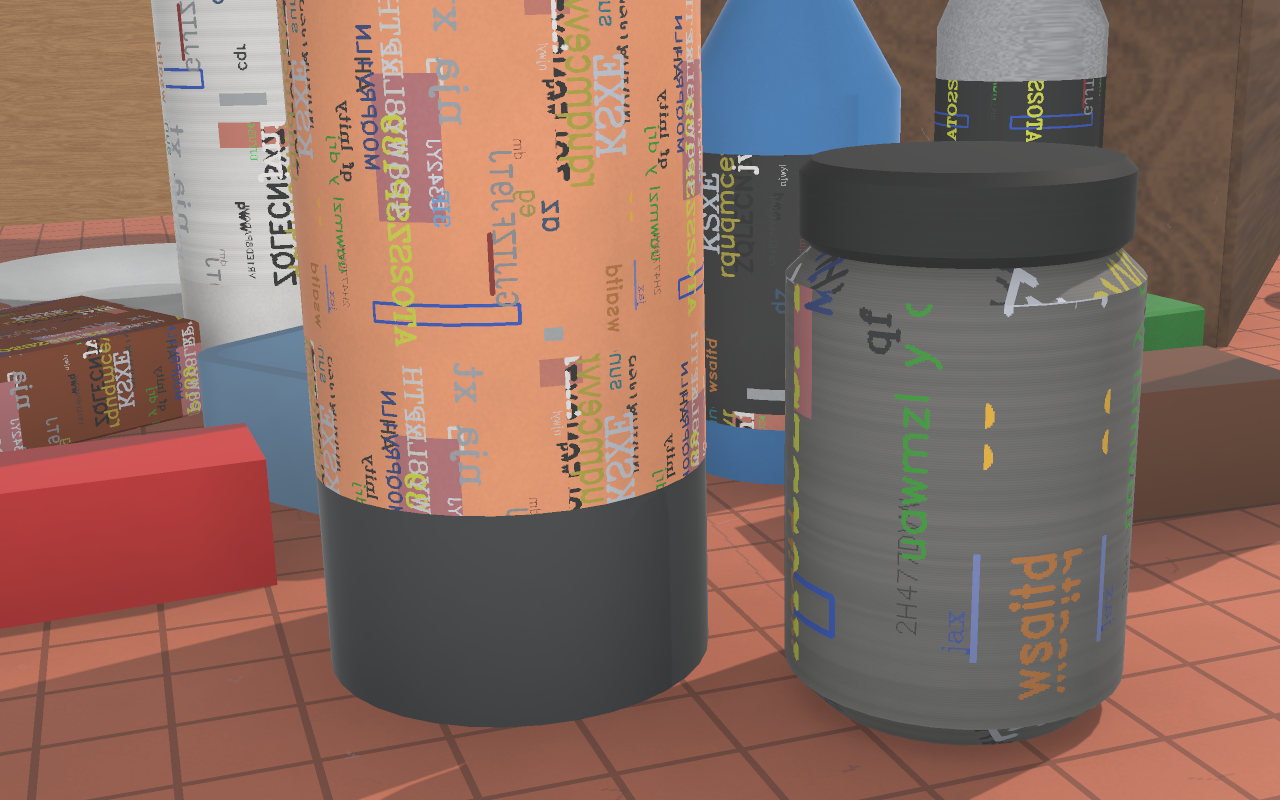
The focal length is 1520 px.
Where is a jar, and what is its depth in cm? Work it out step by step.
Pixel: (962, 434)
Endpoints: (785, 443), (1136, 443)
Size in the image = 1136 - 785 = 351 px
True size ≈ 5.9 cm
Depth = focal length · true size / size in the image = 1520 · 5.9 / 351 = 25.5 cm
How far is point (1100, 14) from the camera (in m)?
0.477
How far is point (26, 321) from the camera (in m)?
0.486
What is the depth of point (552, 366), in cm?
25.6
